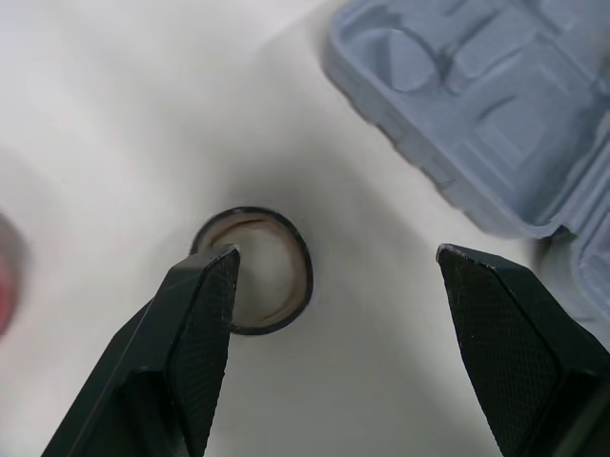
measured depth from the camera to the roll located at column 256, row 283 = 5.1 inches
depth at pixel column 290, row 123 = 5.9 inches
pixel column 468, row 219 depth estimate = 6.0 inches
